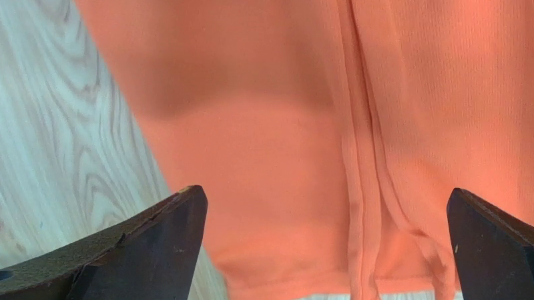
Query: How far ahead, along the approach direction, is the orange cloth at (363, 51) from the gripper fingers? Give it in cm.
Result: 6.1
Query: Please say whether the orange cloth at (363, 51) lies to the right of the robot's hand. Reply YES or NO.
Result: YES
